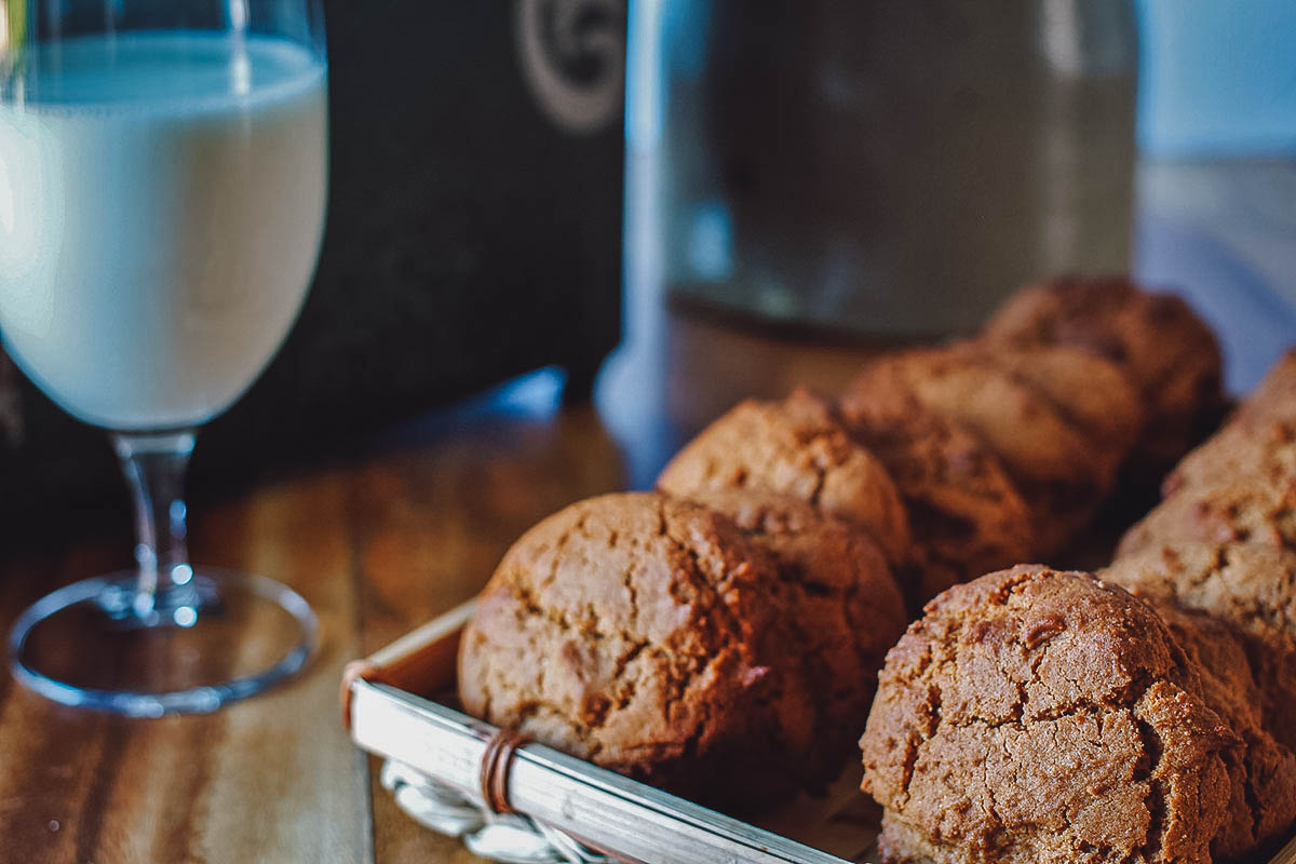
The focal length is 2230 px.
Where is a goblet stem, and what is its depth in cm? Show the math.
Location: (158, 525)
Opposite edges: (153, 434), (166, 616)
Size in pixels = sqrt((166 - 153)^2 + (616 - 434)^2) = 182 px
Physical size ≈ 4.2 cm
Distance from the camera = focal length * physical size / size in pixels = 2230 * 4.2 / 182 = 51.5 cm
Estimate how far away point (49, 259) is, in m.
0.453
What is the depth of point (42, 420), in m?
0.534
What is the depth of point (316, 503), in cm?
59.2
